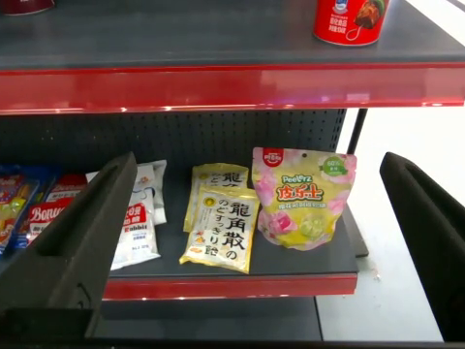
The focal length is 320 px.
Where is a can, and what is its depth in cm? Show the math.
Position in the image: (348, 18)
Edge pixels: (315, 22), (383, 22)
Apparent span = 383 - 315 = 68 px
True span ≈ 6.2 cm
Distance from the camera = focal length · true span / apparent span = 320 · 6.2 / 68 = 29.2 cm
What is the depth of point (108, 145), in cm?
74.0
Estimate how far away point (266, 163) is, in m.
0.55
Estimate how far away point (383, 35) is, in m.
0.32
